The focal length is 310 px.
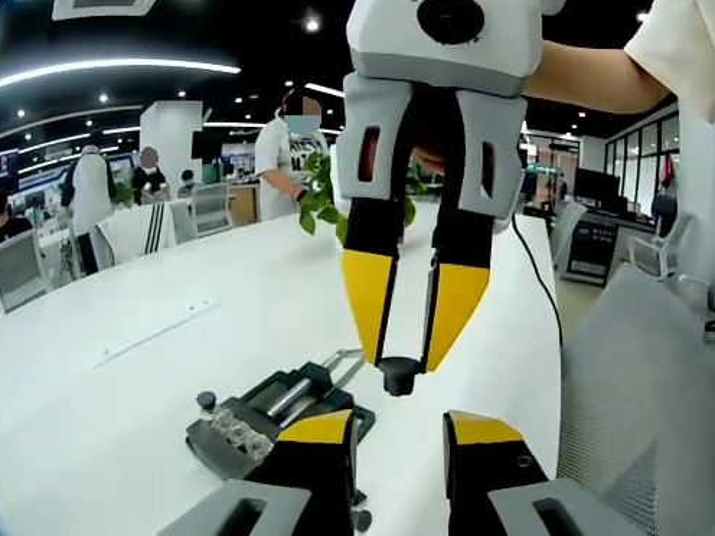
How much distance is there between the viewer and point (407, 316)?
493mm

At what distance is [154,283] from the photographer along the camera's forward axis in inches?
25.42

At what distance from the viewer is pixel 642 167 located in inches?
132.30

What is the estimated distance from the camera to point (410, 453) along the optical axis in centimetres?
23.6

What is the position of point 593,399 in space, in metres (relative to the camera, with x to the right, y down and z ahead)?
(0.245, 0.138, 0.229)

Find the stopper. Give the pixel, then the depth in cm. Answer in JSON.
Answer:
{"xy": [397, 372], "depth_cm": 11.9}

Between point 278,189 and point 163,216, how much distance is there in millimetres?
651

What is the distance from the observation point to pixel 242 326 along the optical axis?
46.5 cm

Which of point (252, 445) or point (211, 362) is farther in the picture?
point (211, 362)

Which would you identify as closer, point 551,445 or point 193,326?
point 551,445

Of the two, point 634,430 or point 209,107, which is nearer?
point 634,430

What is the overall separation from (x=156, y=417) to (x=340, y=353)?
236mm

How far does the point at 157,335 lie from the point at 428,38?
0.536 m

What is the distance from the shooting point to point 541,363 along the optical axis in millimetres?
343

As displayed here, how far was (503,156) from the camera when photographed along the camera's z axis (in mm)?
111

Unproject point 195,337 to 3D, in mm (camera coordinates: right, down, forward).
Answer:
(-260, 105, 427)

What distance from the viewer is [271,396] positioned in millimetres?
275

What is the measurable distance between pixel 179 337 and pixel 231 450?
0.993 ft
